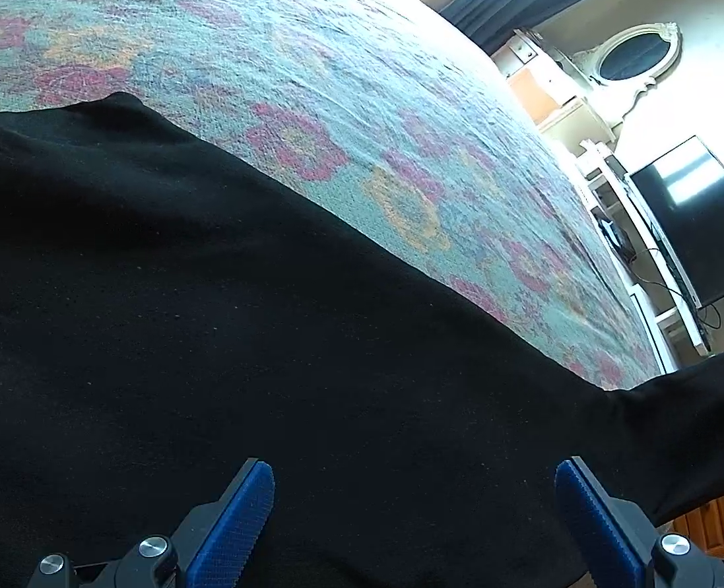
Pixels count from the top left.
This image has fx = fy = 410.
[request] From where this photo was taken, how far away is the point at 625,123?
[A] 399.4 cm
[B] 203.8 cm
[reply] [B]
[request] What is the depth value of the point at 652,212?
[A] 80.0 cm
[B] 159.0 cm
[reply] [B]
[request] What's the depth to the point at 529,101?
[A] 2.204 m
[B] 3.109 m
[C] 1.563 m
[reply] [A]
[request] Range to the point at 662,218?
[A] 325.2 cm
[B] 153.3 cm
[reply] [B]
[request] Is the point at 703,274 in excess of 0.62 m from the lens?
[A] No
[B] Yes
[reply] [B]
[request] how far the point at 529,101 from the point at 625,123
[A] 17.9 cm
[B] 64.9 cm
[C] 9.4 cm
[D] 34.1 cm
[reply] [B]
